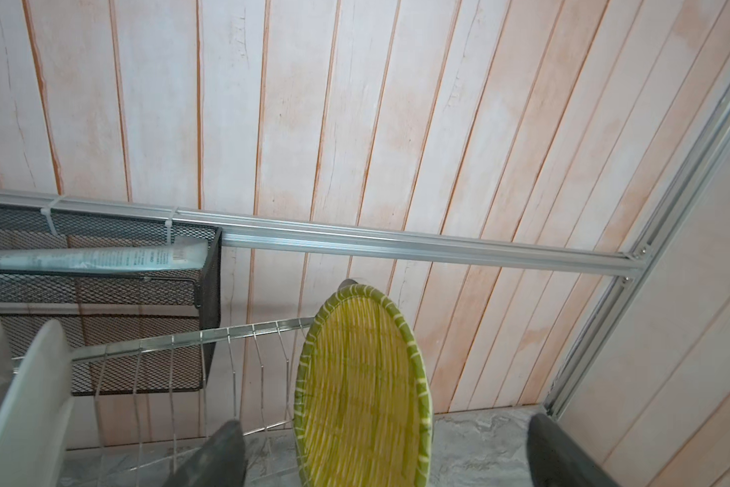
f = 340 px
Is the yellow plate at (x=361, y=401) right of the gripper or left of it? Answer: left
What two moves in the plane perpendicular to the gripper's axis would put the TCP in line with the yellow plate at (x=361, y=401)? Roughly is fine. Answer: 2 centimetres left and 15 centimetres down
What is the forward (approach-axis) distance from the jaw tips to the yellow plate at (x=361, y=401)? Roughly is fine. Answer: around 13 centimetres
